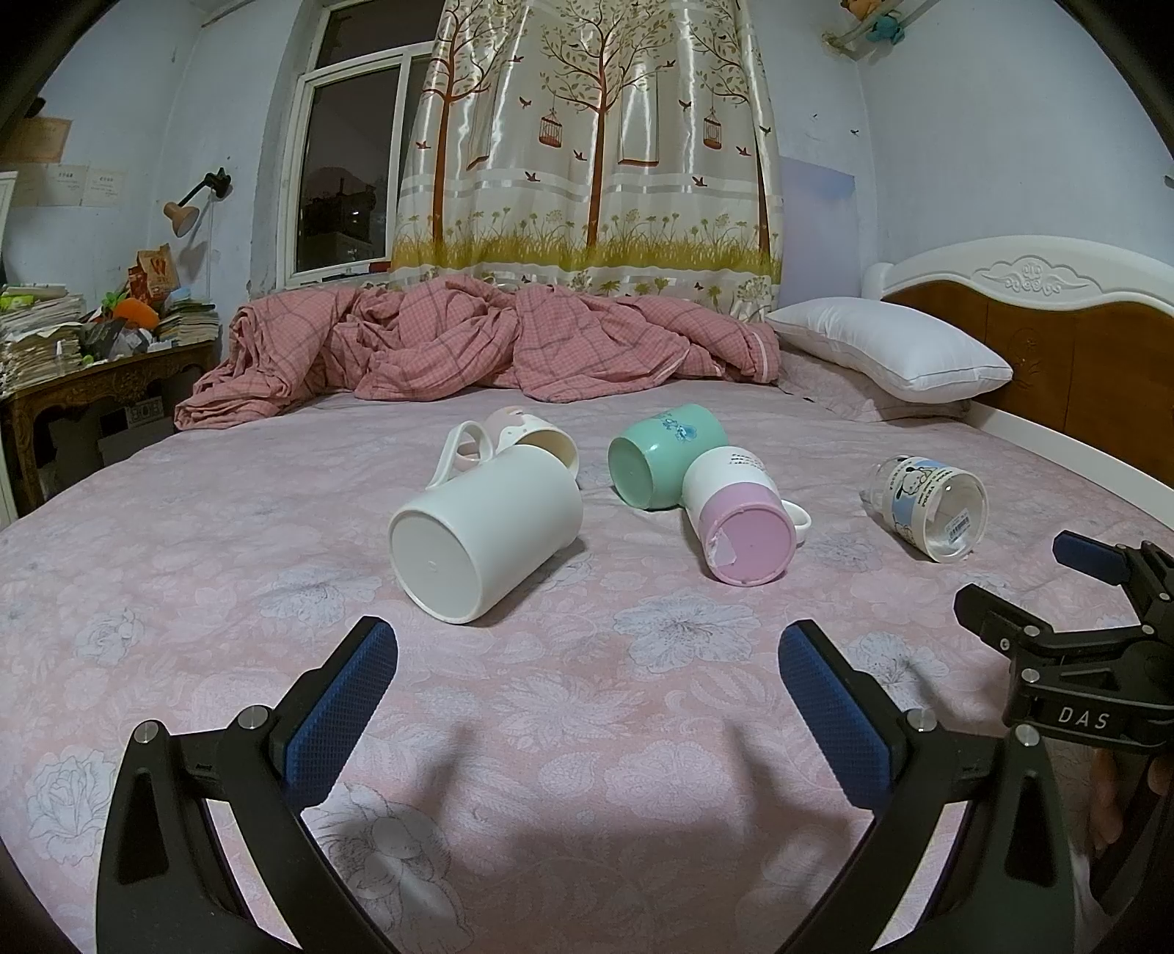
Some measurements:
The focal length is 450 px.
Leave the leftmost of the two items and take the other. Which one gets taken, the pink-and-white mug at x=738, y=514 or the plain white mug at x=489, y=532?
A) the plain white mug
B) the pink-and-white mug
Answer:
B
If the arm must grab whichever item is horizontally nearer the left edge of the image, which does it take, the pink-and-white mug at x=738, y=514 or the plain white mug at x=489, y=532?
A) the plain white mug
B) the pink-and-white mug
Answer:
A
